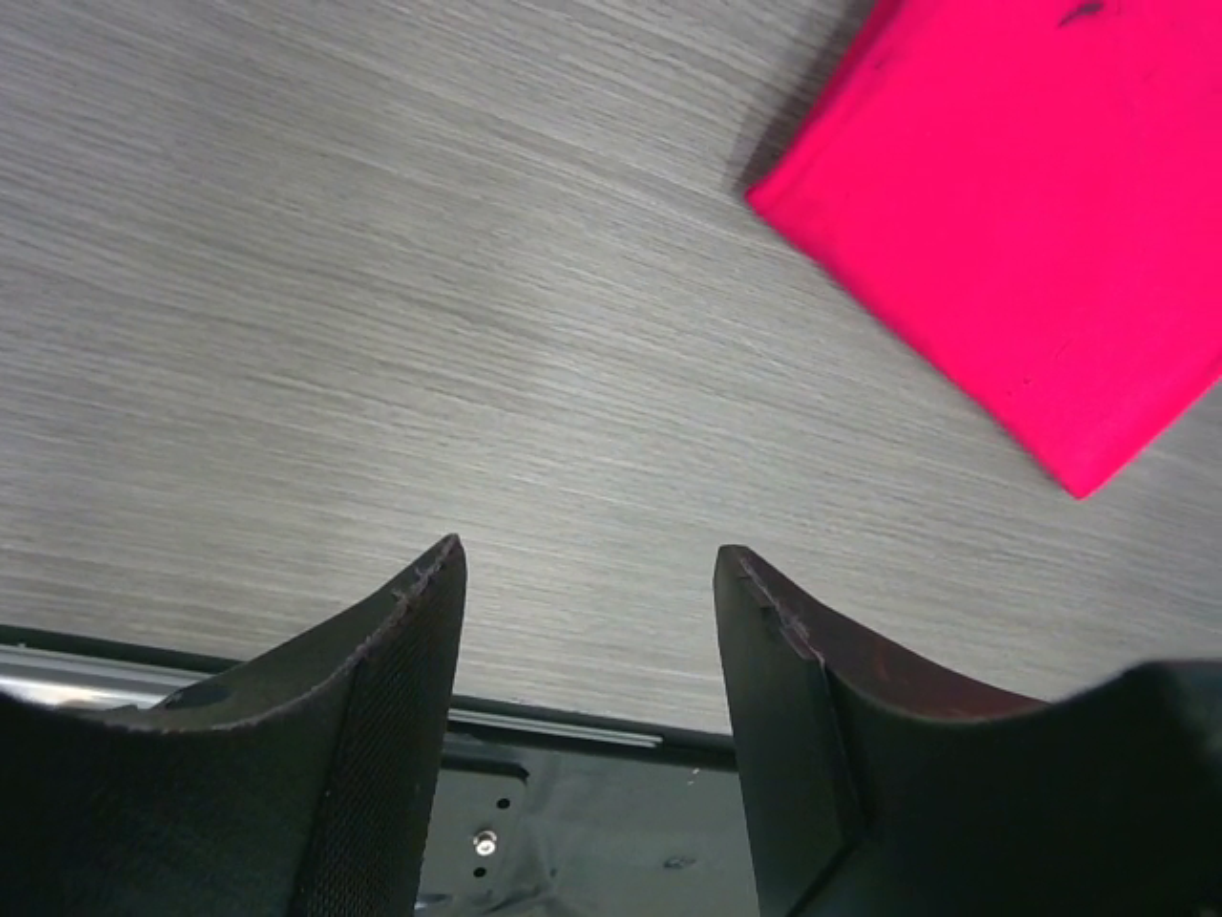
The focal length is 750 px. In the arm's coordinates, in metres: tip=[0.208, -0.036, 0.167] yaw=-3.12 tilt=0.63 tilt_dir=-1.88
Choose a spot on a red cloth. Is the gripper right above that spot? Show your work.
Red cloth: pixel (999, 172)
Going straight down, the gripper lands at: (507, 401)
Error right in the picture ≈ 0.193 m
Error up in the picture ≈ 0.088 m
Picture right, in the arm's axes = (cos(yaw), sin(yaw)) = (cos(-3.12), sin(-3.12)) = (-1.000, -0.022)
Picture up, in the arm's axes = (-sin(yaw), cos(yaw)) = (0.022, -1.000)
Move = error right · picture right + error up · picture up = 0.193 · (-1.000, -0.022) + 0.088 · (0.022, -1.000) = (-0.191, -0.092) m
Target = tip + move = (0.208, -0.036) + (-0.191, -0.092) = (0.017, -0.128) m
Length of the move = √((-0.191)² + (-0.092)²) = 0.212 m
Lined up (within 0.02 m)? 0.212 ≥ 0.02, so no
